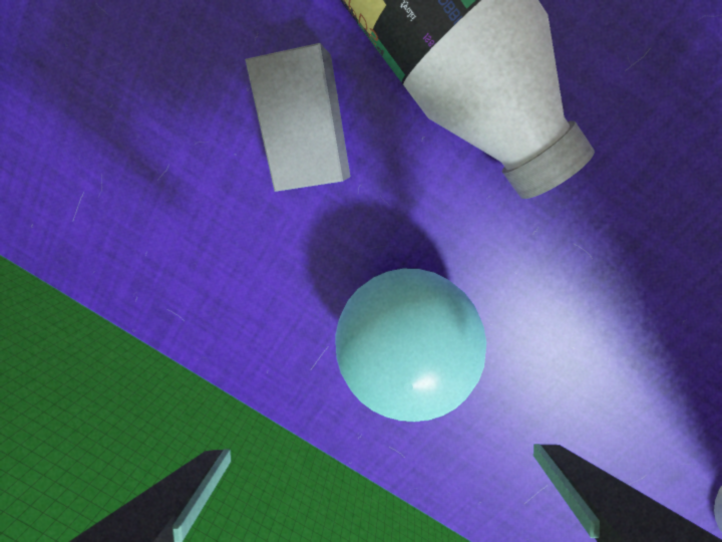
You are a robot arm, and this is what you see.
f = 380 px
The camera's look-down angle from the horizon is 70°.
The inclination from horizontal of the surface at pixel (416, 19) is 27°.
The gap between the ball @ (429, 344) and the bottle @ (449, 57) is 4 cm.
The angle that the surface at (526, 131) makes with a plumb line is 67°.
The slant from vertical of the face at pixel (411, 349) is 67°.
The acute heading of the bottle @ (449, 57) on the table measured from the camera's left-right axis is 50°.
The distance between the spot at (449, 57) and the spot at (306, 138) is 6 cm.
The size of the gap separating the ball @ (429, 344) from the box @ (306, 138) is 4 cm.
